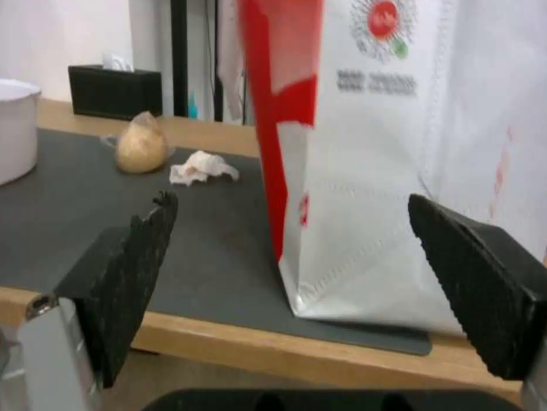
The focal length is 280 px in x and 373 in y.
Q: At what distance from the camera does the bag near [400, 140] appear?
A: 21.9 centimetres
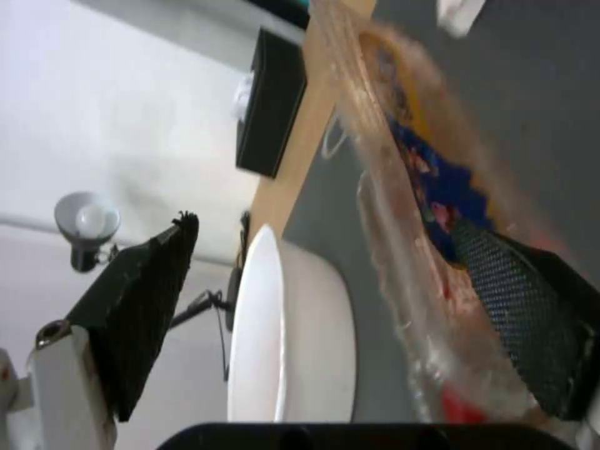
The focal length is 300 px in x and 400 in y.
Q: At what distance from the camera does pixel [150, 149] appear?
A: 83.8 centimetres
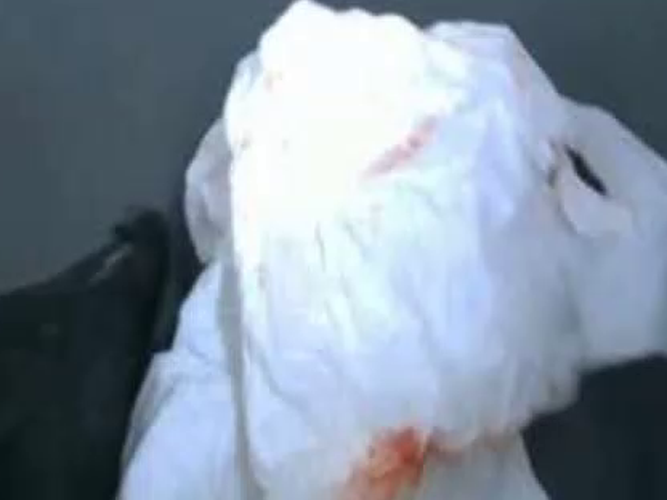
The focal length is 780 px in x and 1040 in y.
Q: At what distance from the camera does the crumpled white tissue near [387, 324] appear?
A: 10.5 centimetres
